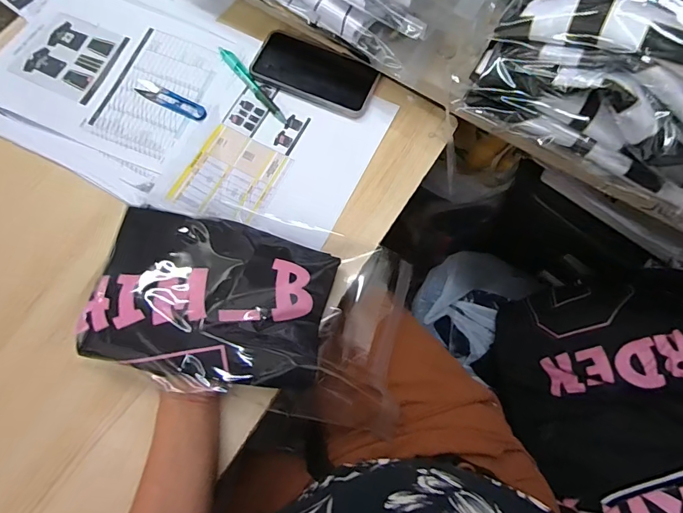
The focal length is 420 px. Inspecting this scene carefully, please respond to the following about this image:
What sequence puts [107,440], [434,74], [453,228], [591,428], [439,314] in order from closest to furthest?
1. [107,440]
2. [434,74]
3. [591,428]
4. [439,314]
5. [453,228]

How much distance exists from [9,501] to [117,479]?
0.103 meters

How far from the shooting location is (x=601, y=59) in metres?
0.390

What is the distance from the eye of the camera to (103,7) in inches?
23.08

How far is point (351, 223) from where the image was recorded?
52.5 centimetres

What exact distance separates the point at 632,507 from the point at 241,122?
2.460ft

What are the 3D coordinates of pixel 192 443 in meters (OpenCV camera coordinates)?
(-0.148, 0.185, 0.417)

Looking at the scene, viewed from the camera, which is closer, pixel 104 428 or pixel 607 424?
pixel 104 428

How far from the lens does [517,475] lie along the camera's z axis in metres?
0.443

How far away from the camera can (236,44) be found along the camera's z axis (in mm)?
594

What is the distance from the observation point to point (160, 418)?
0.422 metres

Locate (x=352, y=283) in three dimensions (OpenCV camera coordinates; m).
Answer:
(0.014, 0.032, 0.503)

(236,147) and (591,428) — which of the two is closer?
(236,147)

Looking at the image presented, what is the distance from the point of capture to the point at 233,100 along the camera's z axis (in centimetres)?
56.1

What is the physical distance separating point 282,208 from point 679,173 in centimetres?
42.6

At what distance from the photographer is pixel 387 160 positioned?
549mm

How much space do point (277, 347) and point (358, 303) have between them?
0.115 metres

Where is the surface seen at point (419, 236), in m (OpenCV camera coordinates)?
(0.198, -0.051, 1.069)

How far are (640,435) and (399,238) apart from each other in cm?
61.9

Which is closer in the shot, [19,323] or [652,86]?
[652,86]

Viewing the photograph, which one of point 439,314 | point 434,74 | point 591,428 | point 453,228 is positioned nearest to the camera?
point 434,74

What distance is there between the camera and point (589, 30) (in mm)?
389

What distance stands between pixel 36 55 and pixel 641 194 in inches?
30.23
